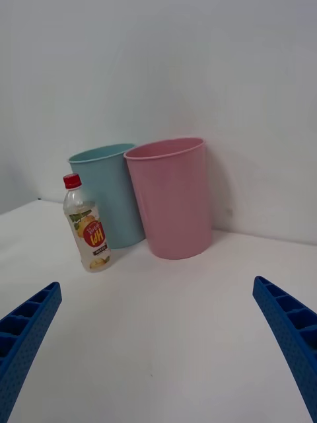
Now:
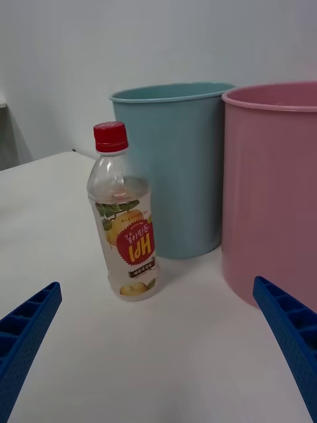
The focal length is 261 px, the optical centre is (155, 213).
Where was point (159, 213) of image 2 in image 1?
[106, 220]
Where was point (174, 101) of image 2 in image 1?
[101, 159]
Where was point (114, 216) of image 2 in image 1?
[80, 220]
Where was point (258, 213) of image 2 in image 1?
[150, 205]
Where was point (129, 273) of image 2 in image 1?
[93, 252]
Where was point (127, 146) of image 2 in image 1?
[81, 184]
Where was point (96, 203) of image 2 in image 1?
[69, 214]
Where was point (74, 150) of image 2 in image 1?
[39, 198]
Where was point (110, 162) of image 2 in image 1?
[74, 193]
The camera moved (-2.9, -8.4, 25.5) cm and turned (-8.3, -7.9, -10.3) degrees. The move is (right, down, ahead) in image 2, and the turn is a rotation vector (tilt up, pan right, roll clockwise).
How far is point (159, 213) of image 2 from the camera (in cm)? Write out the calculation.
Match in image 1: (106, 220)
Lens distortion: small
Without the rotation = (106, 220) rotated by (8.3, 7.9, 10.3) degrees = (145, 177)
Shift in y = 177 − 213 = -36 px
Pixels from centre = 177 − 213 = -36 px
Depth = (focal length × move down − pixels from centre × move ahead) / shift = (261 × (-8.4) − (-36) × 25.5) / (-36) = (-2192.4 − (-918)) / (-36) = -1274.4 / (-36) = 35.4 cm
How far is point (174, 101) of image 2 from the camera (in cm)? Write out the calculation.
Match in image 1: (101, 159)
Lens distortion: small
Without the rotation = (101, 159) rotated by (8.3, 7.9, 10.3) degrees = (150, 114)
Shift in x = 150 − 174 = -24 px
Pixels from centre = 150 − 155 = -5 px
Depth = (focal length × move right − pixels from centre × move ahead) / shift = (261 × (-2.9) − (-5) × 25.5) / (-24) = (-756.9 − (-127.5)) / (-24) = -629.4 / (-24) = 26.2 cm
